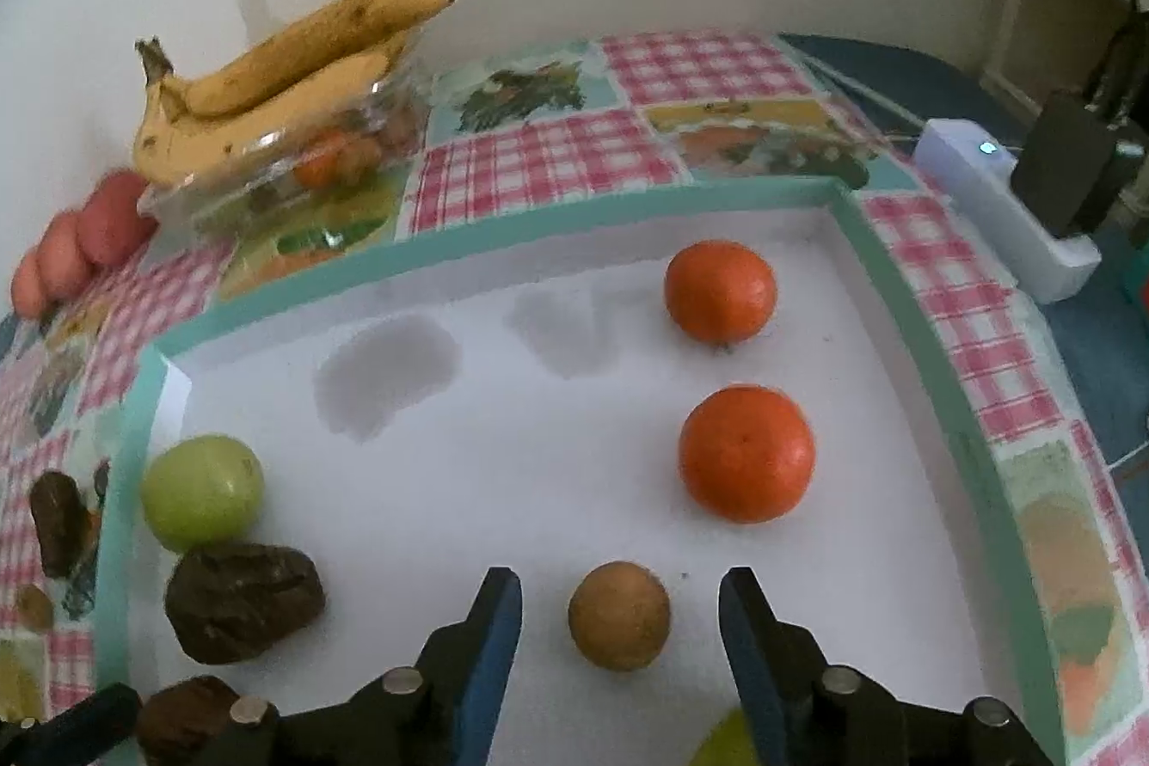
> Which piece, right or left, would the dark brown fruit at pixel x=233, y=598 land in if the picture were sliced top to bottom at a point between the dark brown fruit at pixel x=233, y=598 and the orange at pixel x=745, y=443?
Left.
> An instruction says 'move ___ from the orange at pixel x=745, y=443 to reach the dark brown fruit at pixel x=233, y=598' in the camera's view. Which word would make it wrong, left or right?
Right.
